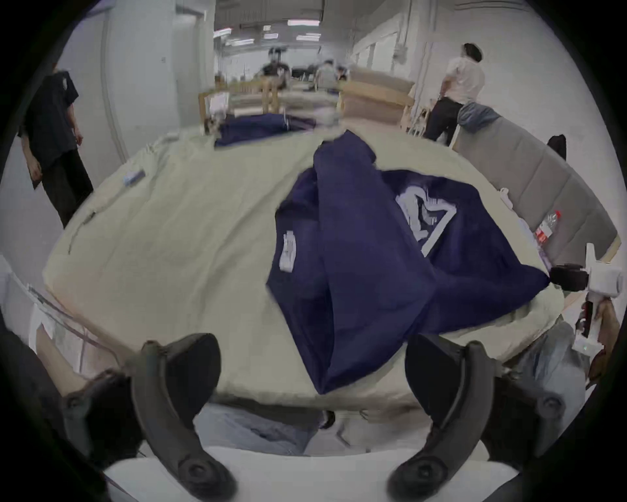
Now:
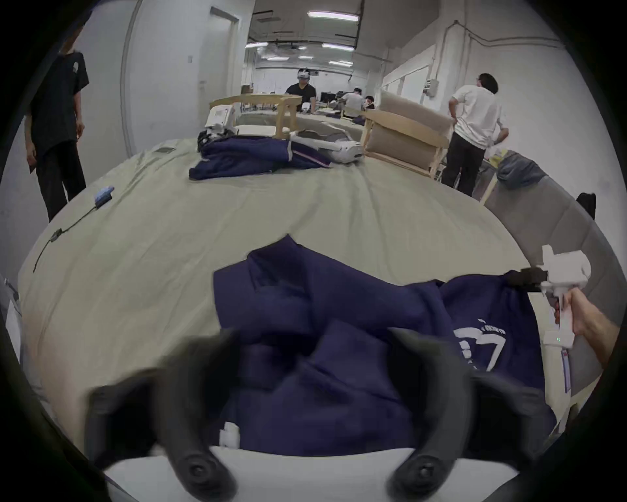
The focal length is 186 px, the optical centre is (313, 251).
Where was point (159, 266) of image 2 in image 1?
[222, 184]
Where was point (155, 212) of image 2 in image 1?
[202, 166]
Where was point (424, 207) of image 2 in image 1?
[388, 146]
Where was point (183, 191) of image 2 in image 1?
[217, 153]
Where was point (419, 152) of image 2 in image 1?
[389, 111]
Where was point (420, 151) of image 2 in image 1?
[390, 110]
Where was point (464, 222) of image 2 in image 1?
[424, 155]
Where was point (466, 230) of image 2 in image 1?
[425, 160]
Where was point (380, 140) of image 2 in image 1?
[354, 106]
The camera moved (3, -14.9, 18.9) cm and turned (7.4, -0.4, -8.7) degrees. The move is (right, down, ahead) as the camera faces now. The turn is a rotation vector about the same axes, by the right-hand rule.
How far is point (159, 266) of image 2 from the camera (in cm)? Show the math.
Same point in image 1: (222, 184)
Lens distortion: too large to triangulate
Depth by eye ≈ 19.3 cm
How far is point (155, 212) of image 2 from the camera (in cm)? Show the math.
Same point in image 1: (202, 166)
Lens distortion: too large to triangulate
Depth by eye ≈ 26.2 cm
